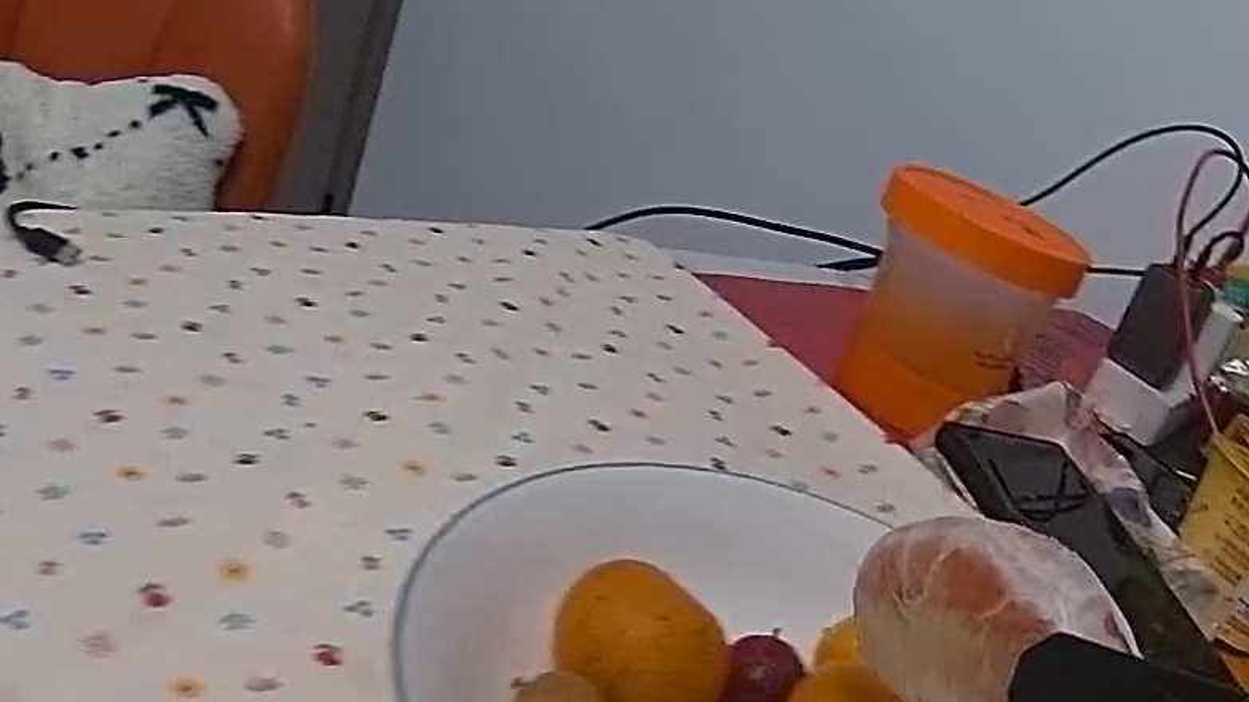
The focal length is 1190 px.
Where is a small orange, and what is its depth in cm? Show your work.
Location: (630, 626)
Edges: (599, 690), (690, 595)
Size in the image = sqrt((690 - 599)^2 + (690 - 595)^2) = 132 px
True size: about 3.0 cm
Depth = focal length * true size / size in the image = 1190 * 3.0 / 132 = 27.0 cm
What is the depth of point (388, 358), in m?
0.430
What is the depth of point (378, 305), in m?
0.469
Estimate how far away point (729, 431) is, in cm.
46.2
